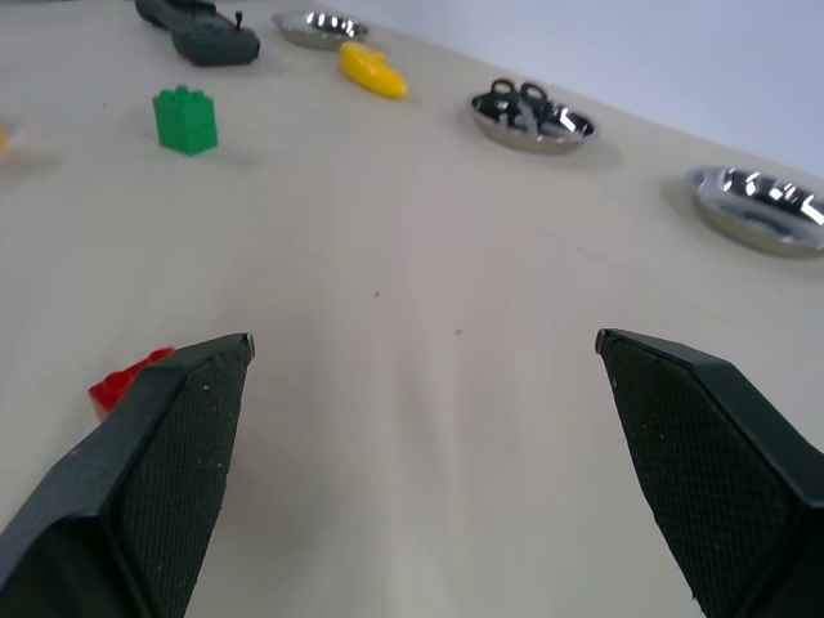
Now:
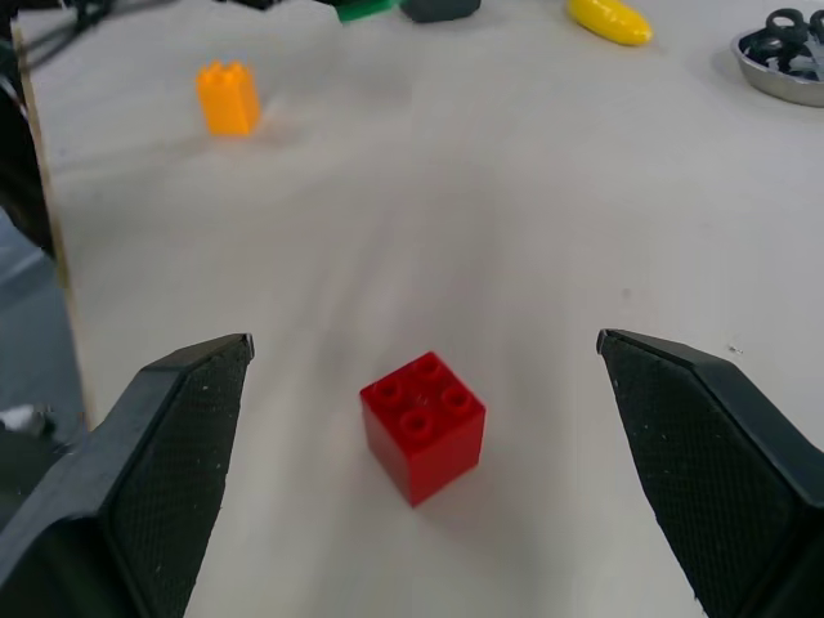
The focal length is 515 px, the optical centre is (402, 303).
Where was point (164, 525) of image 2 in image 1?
on the gripper
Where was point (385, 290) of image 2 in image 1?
[143, 305]
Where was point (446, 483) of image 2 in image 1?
hidden
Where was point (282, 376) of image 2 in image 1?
[16, 396]
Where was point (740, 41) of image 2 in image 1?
[473, 100]
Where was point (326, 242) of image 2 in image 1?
[79, 264]
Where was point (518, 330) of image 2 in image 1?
[275, 330]
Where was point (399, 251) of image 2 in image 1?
[161, 269]
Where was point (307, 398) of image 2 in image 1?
[45, 414]
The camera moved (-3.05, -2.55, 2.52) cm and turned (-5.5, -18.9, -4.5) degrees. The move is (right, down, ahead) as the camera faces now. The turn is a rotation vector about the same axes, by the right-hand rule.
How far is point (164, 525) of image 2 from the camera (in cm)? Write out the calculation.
Match in image 1: it moves with the camera, so can't triangulate
Depth ≈ 6.4 cm
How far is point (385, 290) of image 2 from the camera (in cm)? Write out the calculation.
Match in image 1: (143, 305)
Lens distortion: small
Without the rotation = (143, 305) rotated by (5.5, 18.9, 4.5) degrees = (333, 245)
Disparity in x = 333 − 385 = -52 px
Pixels from centre = 333 − 402 = -69 px
Depth = (focal length × move right − pixels from centre × move ahead) ÷ disparity = (515 × (-3.05) − (-69) × 2.52) ÷ (-52) = (-1570.75 − (-173.88)) ÷ (-52) = -1396.87 ÷ (-52) = 26.9 cm
